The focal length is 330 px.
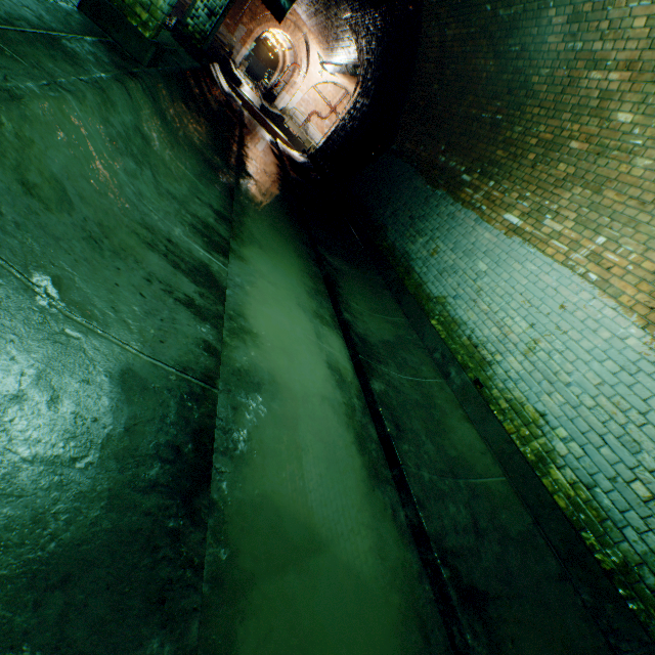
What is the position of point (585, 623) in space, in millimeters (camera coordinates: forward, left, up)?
(2334, -1842, -2112)

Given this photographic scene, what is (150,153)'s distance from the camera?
105 inches

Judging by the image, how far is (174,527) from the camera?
1098 millimetres

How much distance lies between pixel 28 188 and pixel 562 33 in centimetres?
638

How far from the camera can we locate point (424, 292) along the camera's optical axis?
5.38 m

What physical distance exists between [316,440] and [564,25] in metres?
6.19

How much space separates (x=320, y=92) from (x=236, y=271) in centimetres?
2726

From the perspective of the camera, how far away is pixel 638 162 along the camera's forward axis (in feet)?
11.9

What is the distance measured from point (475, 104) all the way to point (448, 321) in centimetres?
456

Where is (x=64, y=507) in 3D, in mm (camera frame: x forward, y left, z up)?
(904, 725, -496)

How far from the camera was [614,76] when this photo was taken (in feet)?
12.8

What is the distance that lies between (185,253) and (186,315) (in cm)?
64

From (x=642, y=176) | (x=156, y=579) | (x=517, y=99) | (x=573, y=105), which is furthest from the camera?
(x=517, y=99)

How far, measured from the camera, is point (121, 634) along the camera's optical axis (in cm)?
84

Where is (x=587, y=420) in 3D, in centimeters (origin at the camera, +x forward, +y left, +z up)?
(309, -245, -87)

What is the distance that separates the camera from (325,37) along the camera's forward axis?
17.3 meters

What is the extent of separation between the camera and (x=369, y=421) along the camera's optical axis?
297 centimetres

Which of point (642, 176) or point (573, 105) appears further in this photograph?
point (573, 105)

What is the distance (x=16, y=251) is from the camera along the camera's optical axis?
1.16 metres

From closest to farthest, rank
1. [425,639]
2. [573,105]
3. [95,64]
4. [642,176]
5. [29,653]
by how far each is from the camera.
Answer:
[29,653]
[425,639]
[95,64]
[642,176]
[573,105]

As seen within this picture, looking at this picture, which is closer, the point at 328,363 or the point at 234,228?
the point at 328,363

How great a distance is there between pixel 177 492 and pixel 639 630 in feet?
10.7

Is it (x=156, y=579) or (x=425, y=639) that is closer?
(x=156, y=579)
